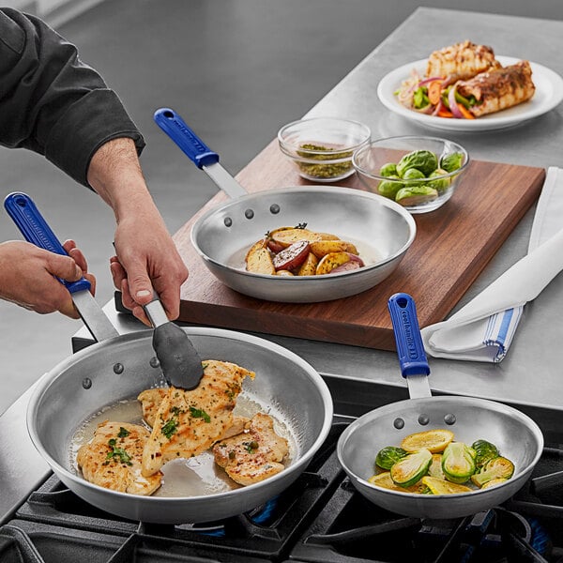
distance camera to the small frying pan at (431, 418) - 1.5 m
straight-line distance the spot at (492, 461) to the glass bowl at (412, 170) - 0.6 m
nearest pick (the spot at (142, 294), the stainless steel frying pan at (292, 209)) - the spot at (142, 294)
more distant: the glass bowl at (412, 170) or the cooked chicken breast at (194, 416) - the glass bowl
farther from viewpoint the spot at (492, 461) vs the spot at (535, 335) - the spot at (535, 335)
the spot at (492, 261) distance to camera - 1.9 m
